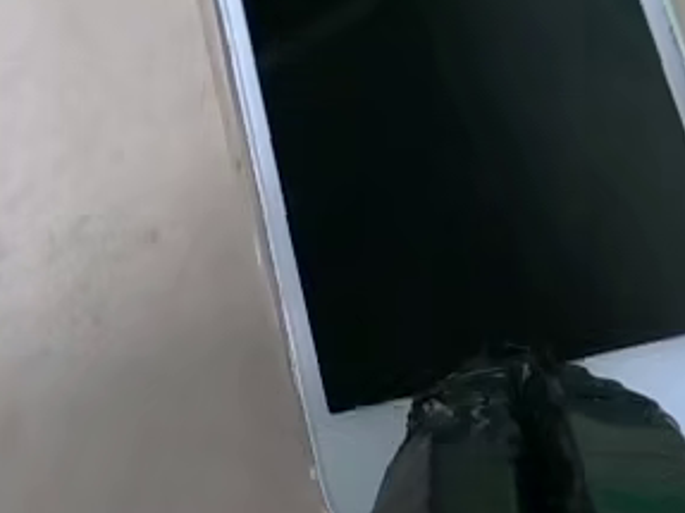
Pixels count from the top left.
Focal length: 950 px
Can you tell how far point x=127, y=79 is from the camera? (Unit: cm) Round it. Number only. 12
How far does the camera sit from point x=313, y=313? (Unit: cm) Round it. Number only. 11
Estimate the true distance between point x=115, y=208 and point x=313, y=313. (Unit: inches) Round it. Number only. 1
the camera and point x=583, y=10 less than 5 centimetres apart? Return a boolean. false
